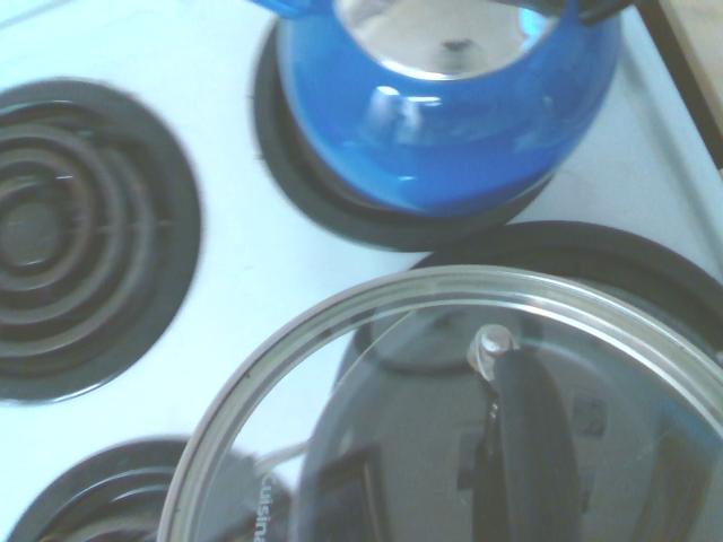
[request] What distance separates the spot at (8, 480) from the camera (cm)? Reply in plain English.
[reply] The depth is 40.6 centimeters.
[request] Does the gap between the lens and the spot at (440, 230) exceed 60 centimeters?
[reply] No.
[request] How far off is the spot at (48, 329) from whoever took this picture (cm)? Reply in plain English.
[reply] I'd estimate 41.3 centimeters.
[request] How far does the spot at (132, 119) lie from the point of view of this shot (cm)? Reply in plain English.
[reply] Estimated at 43.0 centimeters.
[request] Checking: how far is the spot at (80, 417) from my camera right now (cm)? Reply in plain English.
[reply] Maybe 40.7 centimeters.
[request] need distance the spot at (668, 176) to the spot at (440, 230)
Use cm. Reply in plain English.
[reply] Approximately 13.9 centimeters.
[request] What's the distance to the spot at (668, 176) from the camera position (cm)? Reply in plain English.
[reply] Depth: 41.1 centimeters.
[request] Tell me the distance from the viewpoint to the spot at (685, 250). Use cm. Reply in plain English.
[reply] Roughly 40.6 centimeters from the viewpoint.
